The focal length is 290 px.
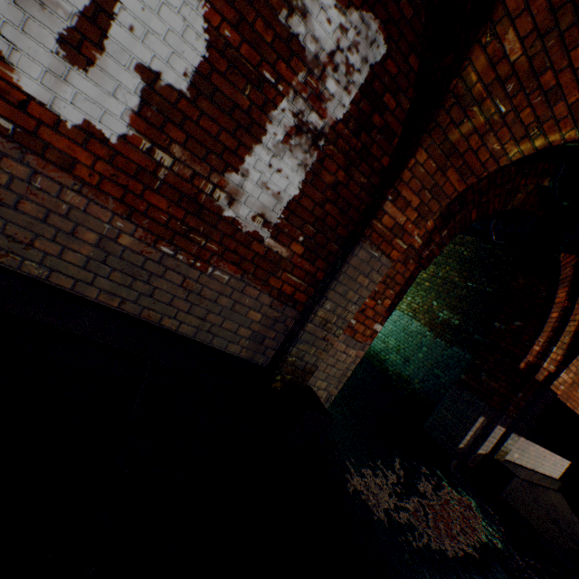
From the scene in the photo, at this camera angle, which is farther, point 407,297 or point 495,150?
point 407,297

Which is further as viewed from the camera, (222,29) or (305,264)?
(305,264)

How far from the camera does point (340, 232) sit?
272cm

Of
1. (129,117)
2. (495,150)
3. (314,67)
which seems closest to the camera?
(129,117)

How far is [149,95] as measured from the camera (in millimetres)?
1873

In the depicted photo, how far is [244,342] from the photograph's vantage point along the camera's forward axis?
8.98ft

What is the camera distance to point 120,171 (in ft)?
6.40

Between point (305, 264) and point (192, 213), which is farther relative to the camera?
point (305, 264)

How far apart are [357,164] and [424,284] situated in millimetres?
6060

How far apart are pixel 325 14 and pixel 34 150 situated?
2.16m

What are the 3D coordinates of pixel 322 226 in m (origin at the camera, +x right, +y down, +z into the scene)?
(0.30, -0.57, 2.64)

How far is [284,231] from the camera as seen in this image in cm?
252

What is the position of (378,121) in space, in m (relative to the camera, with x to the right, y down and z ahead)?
(0.77, -1.45, 2.50)

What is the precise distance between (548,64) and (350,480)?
425cm

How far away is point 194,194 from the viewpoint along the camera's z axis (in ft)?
7.09

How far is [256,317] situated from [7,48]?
7.51ft

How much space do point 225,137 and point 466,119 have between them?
6.28 ft

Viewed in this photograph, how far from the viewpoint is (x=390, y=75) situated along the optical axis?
7.89 ft

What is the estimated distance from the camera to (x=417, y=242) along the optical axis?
2939 millimetres

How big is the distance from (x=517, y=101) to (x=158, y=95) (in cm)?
266

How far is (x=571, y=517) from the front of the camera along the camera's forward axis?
6.73 metres

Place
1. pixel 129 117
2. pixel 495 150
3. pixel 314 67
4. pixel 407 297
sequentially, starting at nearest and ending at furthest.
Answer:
pixel 129 117 < pixel 314 67 < pixel 495 150 < pixel 407 297

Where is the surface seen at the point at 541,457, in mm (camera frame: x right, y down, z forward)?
(5705, 3800, 6555)
